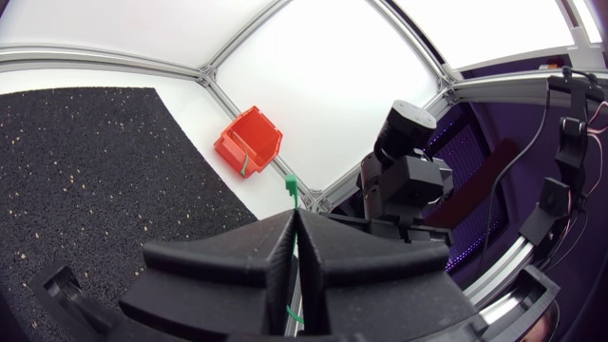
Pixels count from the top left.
The red box at (249, 142) lies at a distance from the spot at (408, 60) of about 0.693 m.
Of the spot at (417, 23) and the spot at (422, 97), the one farther from the camera is the spot at (422, 97).
The estimated depth of the spot at (408, 60) from the camera is 0.713 m.
Measured from the camera, the red box at (249, 142) is 0.737 m away.
By my estimate, the spot at (455, 199) is 1.888 m from the camera.
The spot at (174, 70) and the spot at (362, 87) differ in depth, and the closer of them is the spot at (174, 70).
The camera is separated from the spot at (294, 66) by 0.782 m.
distance from the spot at (174, 70) to the spot at (294, 66) is roughly 0.447 m
